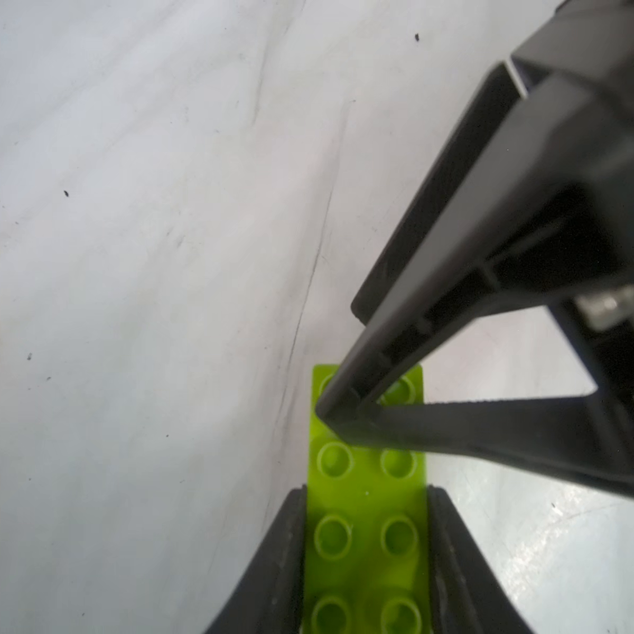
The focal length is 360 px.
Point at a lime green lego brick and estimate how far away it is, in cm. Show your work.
Location: (367, 553)
Edges: (307, 499), (426, 499)
Span in the image = 426 - 307 = 119 px
Real span ~ 2.9 cm
Depth = focal length * real span / span in the image = 360 * 2.9 / 119 = 8.8 cm
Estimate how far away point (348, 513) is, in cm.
8.4
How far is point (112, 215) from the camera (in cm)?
17.7
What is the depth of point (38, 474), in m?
0.147
